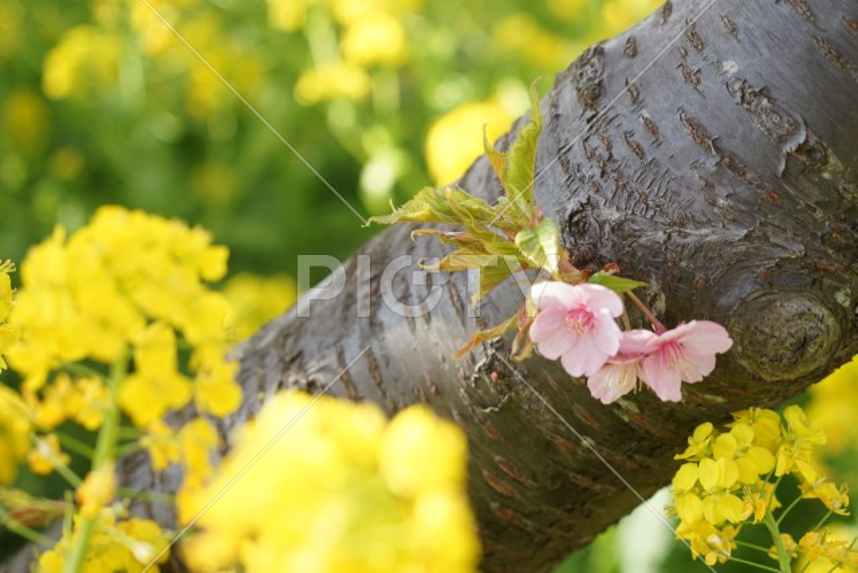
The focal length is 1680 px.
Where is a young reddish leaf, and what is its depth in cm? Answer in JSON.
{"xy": [488, 334], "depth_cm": 51.2}
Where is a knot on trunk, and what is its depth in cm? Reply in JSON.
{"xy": [784, 334], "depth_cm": 50.9}
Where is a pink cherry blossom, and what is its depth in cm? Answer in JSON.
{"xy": [575, 325], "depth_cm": 49.0}
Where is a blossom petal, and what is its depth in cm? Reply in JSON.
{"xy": [557, 294], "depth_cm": 48.5}
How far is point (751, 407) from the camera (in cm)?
55.2
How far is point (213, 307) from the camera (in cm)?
60.9
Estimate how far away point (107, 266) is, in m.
0.60
